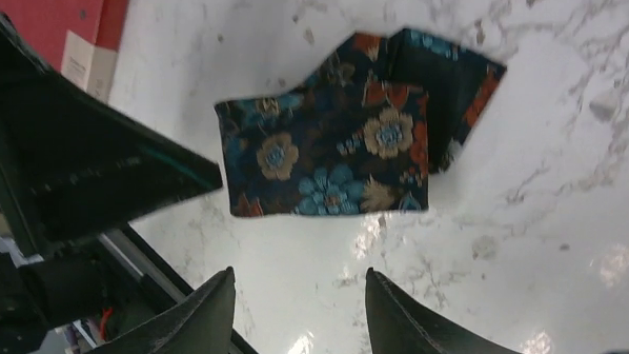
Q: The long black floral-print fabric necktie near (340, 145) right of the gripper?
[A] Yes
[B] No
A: [A]
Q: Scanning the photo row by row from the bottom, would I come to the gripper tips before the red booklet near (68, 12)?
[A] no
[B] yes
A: [B]
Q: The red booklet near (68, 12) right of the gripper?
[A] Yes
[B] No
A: [B]
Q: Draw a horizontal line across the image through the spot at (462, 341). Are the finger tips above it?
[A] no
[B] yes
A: [B]
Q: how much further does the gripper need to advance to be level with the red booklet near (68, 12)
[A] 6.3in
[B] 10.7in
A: [B]
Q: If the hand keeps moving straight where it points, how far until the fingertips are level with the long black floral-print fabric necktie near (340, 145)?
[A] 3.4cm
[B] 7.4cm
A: [B]
